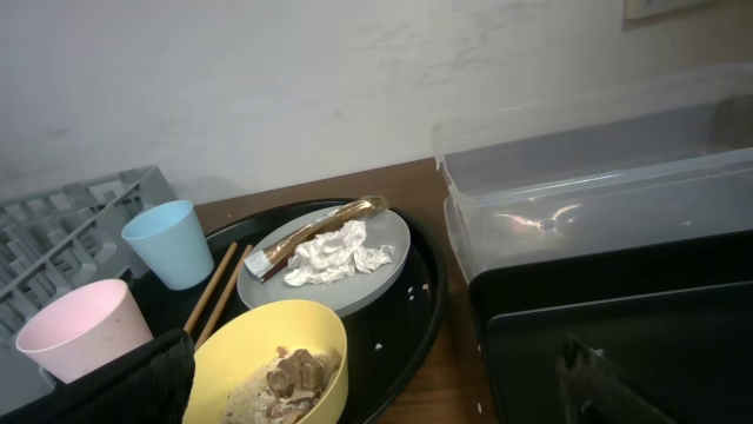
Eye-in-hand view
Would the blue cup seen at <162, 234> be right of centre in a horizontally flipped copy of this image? yes
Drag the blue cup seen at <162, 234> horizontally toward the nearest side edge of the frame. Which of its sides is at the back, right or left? right
